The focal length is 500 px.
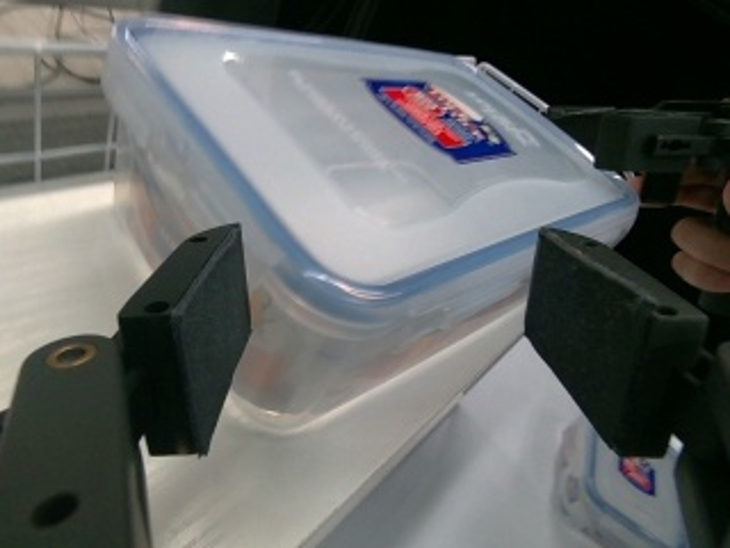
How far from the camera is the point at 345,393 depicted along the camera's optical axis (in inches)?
6.19

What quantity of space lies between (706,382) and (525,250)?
0.317 feet

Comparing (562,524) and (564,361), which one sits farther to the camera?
(562,524)

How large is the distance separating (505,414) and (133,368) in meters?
0.462

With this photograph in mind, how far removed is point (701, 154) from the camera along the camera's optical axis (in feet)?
0.698

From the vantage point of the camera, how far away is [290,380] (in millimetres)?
138

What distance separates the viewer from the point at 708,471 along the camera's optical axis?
0.233 feet

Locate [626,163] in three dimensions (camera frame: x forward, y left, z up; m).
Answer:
(0.212, -0.111, 0.047)

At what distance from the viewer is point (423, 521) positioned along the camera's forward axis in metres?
0.371

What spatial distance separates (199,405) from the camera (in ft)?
0.257

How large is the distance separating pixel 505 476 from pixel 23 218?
16.05 inches

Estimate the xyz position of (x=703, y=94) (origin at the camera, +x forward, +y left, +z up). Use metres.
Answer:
(0.907, -0.617, 0.327)

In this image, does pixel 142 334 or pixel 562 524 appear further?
pixel 562 524

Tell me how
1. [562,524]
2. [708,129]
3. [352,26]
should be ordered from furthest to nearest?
[352,26]
[562,524]
[708,129]

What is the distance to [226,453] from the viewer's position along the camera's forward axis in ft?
0.447

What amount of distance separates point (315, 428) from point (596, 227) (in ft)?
0.463

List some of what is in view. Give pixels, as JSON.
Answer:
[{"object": "container", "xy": [352, 195]}]

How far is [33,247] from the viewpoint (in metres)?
0.162
